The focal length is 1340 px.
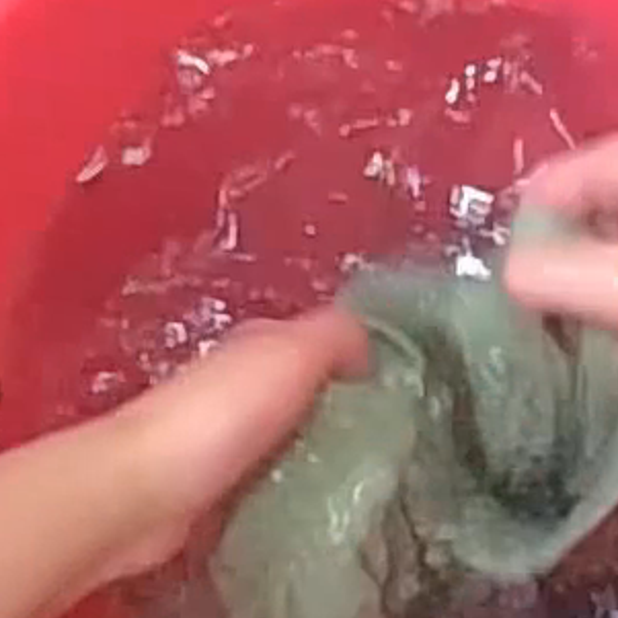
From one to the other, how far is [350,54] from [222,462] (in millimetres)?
188

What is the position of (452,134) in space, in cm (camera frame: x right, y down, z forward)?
(5.2, -6.3, 49.0)

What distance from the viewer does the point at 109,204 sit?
50.6 centimetres

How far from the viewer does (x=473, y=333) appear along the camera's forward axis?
45.5 centimetres

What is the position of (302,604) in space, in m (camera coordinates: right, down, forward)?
(-0.002, 0.093, 0.419)

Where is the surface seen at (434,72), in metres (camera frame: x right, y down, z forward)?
(0.046, -0.085, 0.495)

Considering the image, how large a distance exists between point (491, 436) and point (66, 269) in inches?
6.54

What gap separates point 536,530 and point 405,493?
51 millimetres

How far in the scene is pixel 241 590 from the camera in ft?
1.409

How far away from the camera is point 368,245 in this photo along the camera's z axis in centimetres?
50.0

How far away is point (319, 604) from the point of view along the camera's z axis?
418 millimetres

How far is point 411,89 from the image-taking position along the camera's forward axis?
0.496 meters

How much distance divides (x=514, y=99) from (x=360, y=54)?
59mm

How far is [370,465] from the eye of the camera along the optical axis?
0.418 meters

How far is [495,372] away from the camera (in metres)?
0.455

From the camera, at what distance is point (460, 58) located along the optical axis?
1.611ft

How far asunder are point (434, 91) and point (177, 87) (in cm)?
9.3
